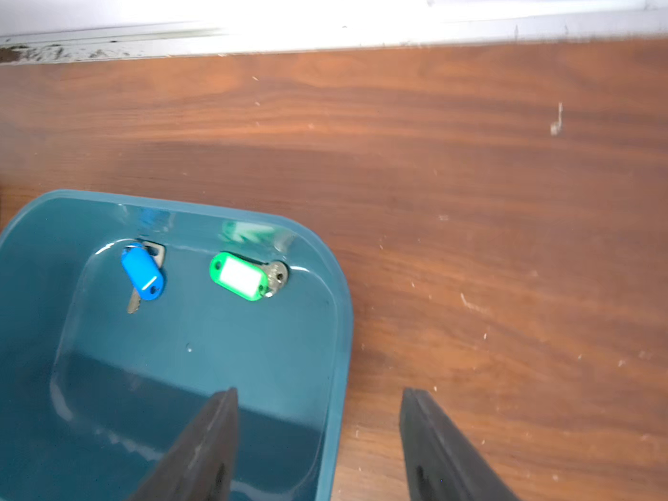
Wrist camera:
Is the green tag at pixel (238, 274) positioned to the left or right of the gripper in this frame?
left
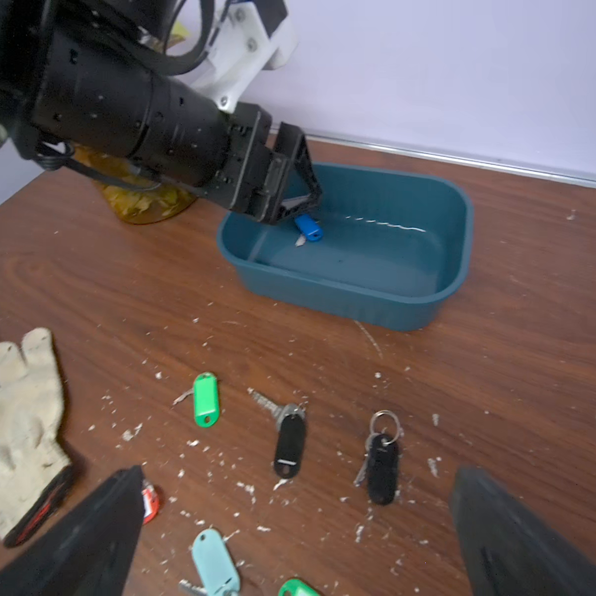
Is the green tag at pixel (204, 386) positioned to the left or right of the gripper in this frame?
left
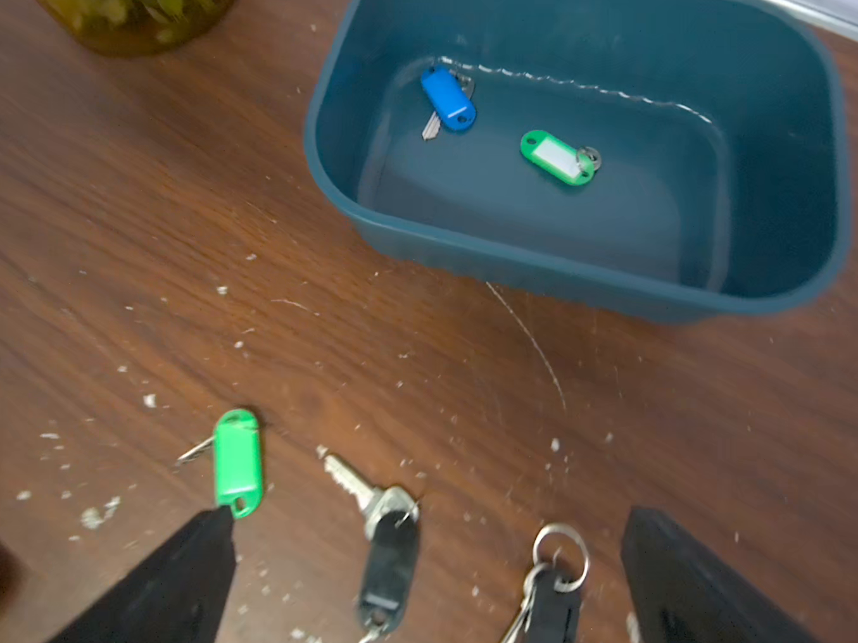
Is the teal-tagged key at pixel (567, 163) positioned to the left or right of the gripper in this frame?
right
